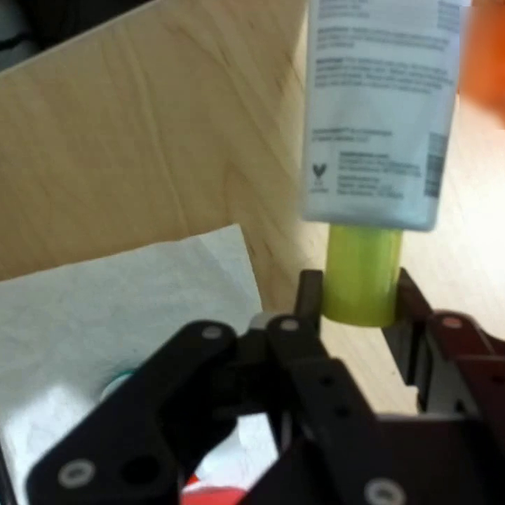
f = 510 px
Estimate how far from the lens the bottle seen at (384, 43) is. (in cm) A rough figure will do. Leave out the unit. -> 14
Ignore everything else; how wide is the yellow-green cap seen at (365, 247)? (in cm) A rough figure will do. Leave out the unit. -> 2
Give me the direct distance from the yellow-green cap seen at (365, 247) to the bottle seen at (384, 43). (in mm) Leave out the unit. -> 57
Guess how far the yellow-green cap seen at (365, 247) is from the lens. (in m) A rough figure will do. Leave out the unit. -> 0.15
